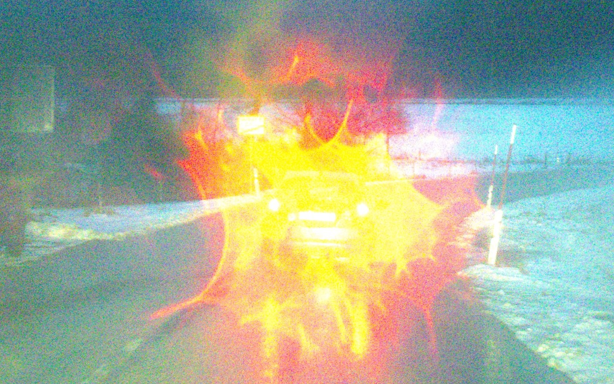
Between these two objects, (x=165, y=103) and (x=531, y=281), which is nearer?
(x=531, y=281)

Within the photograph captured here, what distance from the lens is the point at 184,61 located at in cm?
4864

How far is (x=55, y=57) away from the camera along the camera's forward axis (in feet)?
90.5

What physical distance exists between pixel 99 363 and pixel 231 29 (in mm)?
38358

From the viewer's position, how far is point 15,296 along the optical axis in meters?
19.1

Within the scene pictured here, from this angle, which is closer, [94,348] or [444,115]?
[94,348]

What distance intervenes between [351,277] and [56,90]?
9.33 m

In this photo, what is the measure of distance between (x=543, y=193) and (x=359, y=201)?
176 inches

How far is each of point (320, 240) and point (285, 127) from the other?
28.6m

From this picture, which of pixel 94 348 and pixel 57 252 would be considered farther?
pixel 57 252

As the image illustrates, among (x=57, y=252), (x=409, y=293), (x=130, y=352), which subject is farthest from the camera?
(x=57, y=252)

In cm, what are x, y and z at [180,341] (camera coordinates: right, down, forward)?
(-109, 128, 1261)

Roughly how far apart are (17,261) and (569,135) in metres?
9.13

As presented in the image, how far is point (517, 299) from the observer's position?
63.5ft

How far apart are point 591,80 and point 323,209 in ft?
18.7

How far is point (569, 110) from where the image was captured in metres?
24.0

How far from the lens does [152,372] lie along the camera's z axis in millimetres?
10780

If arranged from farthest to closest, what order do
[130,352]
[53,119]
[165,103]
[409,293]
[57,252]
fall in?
[165,103] → [53,119] → [57,252] → [409,293] → [130,352]

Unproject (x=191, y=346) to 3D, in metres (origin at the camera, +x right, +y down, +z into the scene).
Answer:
(-0.96, 1.28, 12.18)

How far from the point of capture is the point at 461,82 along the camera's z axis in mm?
24200

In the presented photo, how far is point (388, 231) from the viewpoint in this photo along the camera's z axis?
2056cm

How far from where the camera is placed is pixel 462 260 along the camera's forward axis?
2403 cm

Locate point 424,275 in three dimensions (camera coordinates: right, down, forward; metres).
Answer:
(1.91, 1.35, 23.96)
